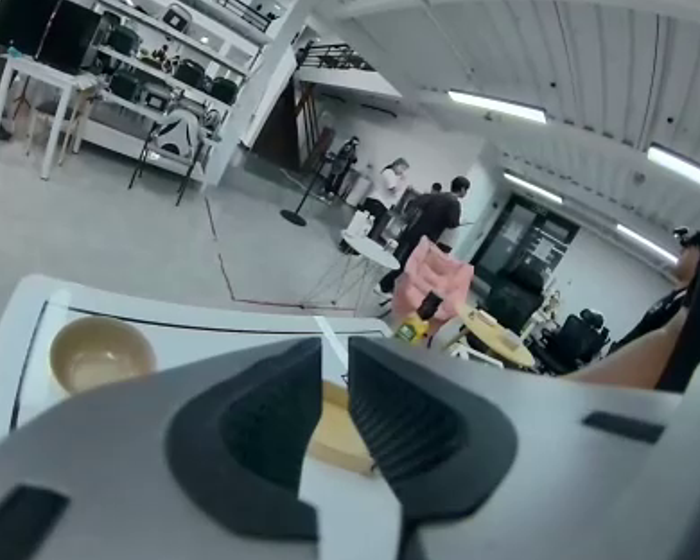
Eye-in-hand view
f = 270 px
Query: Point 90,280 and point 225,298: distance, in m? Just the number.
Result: 0.79
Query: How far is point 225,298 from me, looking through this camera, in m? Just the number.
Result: 1.67
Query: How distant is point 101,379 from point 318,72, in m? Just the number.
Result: 5.50
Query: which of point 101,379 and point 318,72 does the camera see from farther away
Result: point 318,72
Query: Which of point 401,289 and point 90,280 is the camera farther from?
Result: point 401,289
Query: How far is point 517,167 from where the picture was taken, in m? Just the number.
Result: 4.11
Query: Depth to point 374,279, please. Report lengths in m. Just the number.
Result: 3.35
